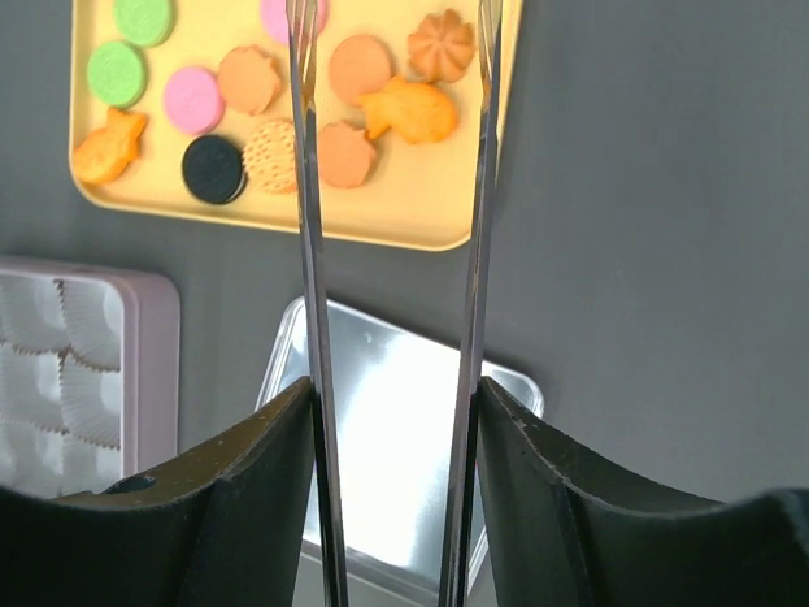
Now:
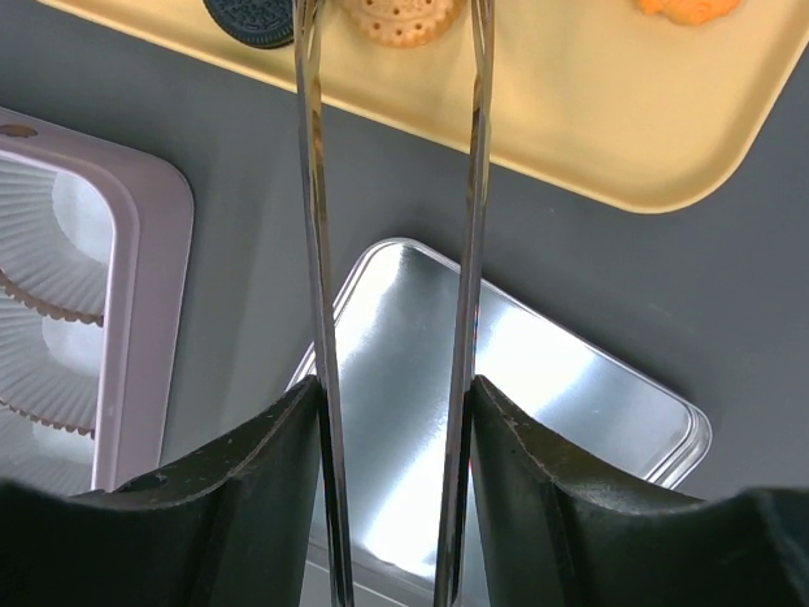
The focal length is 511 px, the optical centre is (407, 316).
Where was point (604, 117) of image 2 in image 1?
[408, 201]
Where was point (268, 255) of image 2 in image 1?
[229, 324]
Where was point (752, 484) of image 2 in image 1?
[602, 444]
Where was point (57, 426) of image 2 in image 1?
[103, 452]
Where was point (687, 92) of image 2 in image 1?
[452, 177]
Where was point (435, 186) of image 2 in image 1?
[320, 262]
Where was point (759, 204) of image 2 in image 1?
[523, 234]
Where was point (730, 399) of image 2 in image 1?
[558, 375]
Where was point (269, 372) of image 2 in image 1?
[240, 406]
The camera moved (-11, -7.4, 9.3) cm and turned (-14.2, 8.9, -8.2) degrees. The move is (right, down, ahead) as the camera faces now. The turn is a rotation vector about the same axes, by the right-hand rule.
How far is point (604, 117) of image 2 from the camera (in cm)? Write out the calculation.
Match in image 1: (408, 201)
Lens distortion: small
Without the rotation = (408, 201) rotated by (14.2, -8.9, 8.2) degrees = (352, 51)
Shift in x = 352 - 604 = -252 px
Pixels from centre = 352 - 407 = -55 px
Depth = (focal length * move right - pixels from centre * move ahead) / shift = (511 * (-11) - (-55) * 9.3) / (-252) = (-5621 - (-511.5)) / (-252) = -5109.5 / (-252) = 20.3 cm
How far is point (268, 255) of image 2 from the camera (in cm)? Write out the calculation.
Match in image 1: (229, 324)
Lens distortion: small
Without the rotation = (229, 324) rotated by (14.2, -8.9, 8.2) degrees = (136, 156)
Shift in x = 136 - 268 = -132 px
Pixels from centre = 136 - 407 = -271 px
Depth = (focal length * move right - pixels from centre * move ahead) / shift = (511 * (-11) - (-271) * 9.3) / (-132) = (-5621 - (-2520.3)) / (-132) = -3100.7 / (-132) = 23.5 cm
